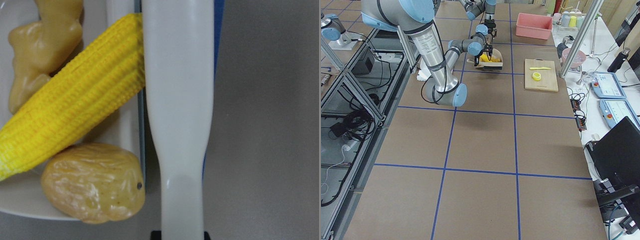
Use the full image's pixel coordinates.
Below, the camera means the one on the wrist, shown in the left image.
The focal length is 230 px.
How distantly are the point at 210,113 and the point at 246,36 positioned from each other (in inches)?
4.12

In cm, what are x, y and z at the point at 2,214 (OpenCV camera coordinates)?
(-17.5, 10.5, 25.4)

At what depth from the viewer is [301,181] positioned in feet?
0.64

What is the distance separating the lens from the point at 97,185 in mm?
165

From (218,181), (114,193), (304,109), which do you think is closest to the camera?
(114,193)

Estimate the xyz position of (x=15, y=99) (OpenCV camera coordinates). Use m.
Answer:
(-0.126, -0.017, 0.200)

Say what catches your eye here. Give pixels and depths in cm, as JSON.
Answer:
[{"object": "corn", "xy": [75, 115], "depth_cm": 17.3}]

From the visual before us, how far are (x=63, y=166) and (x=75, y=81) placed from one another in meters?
0.06

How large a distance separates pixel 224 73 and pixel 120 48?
0.09m

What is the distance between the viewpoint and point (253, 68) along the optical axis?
0.616 feet

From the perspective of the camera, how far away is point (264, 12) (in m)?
0.18

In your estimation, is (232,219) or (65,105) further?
(232,219)

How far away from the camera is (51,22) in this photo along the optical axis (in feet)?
0.60

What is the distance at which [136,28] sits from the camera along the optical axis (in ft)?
0.51

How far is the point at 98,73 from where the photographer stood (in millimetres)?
163

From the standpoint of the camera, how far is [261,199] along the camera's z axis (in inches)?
8.04

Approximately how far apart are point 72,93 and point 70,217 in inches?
4.25
